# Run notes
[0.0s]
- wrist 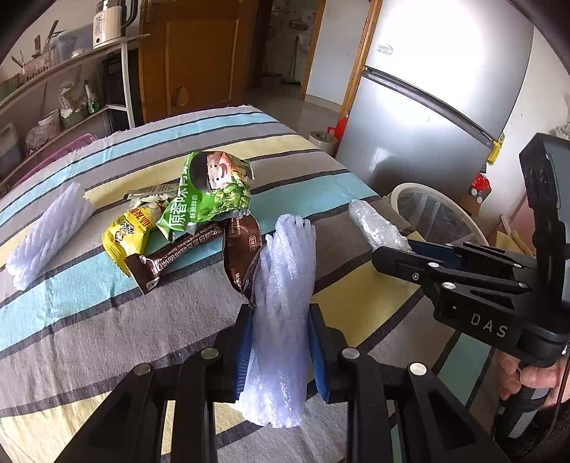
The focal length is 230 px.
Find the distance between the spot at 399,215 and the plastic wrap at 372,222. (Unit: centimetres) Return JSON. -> {"result_cm": 8.4}
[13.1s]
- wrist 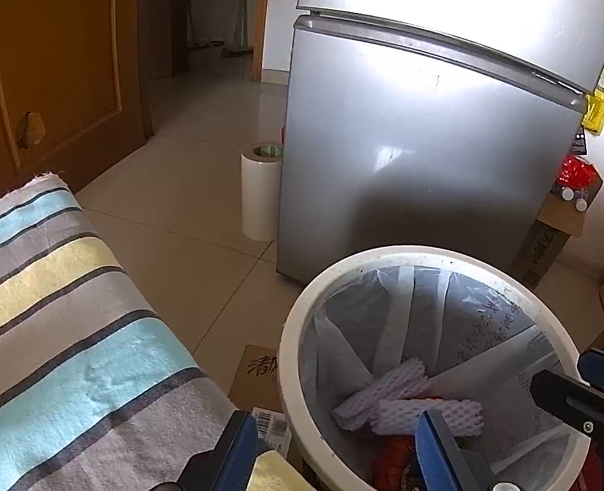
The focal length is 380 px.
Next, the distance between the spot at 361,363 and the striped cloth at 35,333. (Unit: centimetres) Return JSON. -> {"result_cm": 30.0}
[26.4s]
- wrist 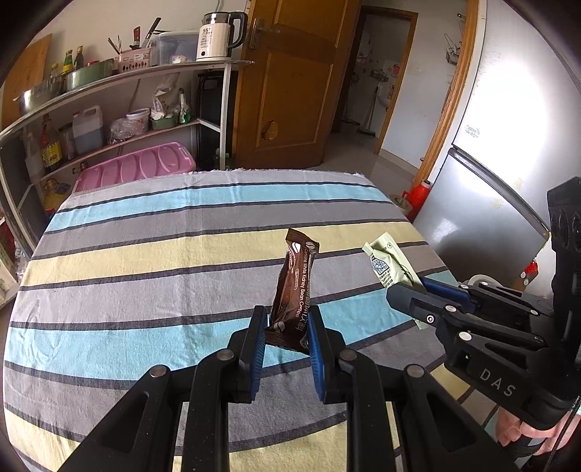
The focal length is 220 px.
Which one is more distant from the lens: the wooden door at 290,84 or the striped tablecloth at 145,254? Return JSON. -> {"result": "wooden door"}
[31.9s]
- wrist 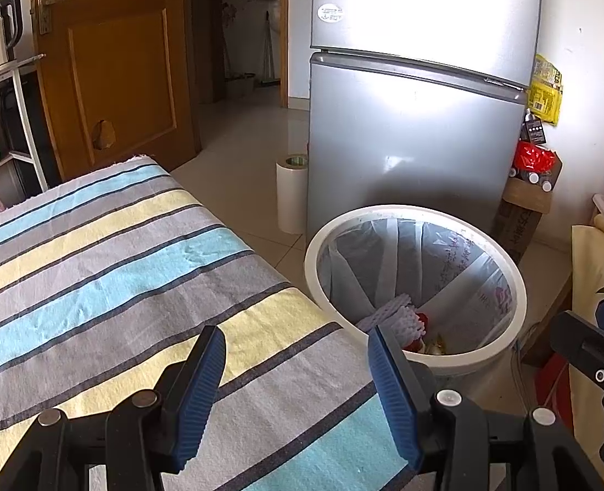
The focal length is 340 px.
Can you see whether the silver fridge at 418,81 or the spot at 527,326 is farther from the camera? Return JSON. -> {"result": "spot at 527,326"}
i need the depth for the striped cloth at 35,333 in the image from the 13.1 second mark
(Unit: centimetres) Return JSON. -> {"result_cm": 18.1}
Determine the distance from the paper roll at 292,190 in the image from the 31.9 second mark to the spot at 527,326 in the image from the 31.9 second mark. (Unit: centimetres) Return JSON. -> {"result_cm": 85.0}
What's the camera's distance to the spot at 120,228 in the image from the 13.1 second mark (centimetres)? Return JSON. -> {"result_cm": 108.1}
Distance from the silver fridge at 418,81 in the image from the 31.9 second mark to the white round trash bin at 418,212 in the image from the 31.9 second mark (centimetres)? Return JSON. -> {"result_cm": 34.6}
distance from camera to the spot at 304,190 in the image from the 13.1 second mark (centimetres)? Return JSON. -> {"result_cm": 73.5}
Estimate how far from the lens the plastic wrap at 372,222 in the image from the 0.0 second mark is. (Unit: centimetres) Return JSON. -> {"result_cm": 16.0}
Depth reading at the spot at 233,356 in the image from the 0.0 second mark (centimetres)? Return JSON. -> {"result_cm": 7.1}
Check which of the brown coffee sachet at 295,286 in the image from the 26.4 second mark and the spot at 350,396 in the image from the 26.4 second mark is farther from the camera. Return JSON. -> {"result": "brown coffee sachet at 295,286 in the image from the 26.4 second mark"}
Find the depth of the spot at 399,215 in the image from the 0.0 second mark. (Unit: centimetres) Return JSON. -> {"result_cm": 22.0}
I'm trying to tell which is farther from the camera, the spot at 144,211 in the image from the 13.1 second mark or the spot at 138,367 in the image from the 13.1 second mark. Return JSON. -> {"result": "spot at 144,211 in the image from the 13.1 second mark"}
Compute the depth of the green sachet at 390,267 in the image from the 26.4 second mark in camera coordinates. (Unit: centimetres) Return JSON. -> {"result_cm": 14.6}
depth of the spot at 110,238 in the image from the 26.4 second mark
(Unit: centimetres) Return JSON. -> {"result_cm": 20.3}
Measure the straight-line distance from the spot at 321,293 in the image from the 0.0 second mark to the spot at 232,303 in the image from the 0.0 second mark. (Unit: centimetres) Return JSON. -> {"result_cm": 5.8}
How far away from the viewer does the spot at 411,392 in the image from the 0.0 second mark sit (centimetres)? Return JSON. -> {"result_cm": 5.0}
